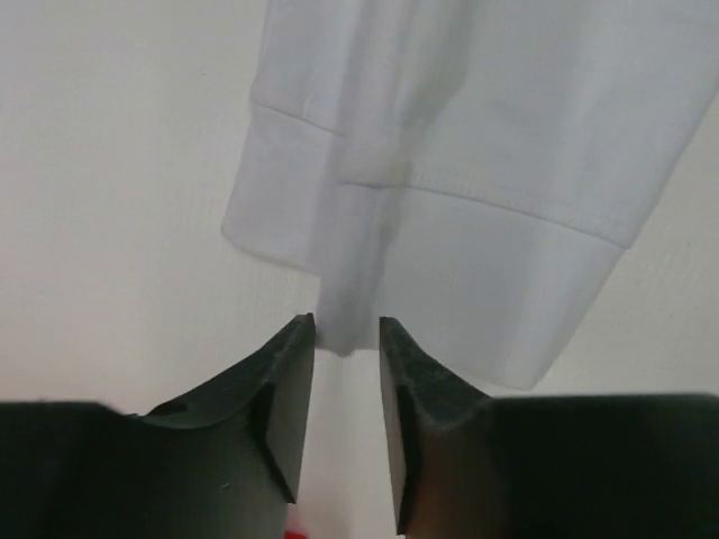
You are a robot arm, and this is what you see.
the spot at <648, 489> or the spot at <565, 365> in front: The spot at <648, 489>
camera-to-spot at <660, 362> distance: 20.2 cm
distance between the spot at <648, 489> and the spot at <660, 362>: 20.9 cm
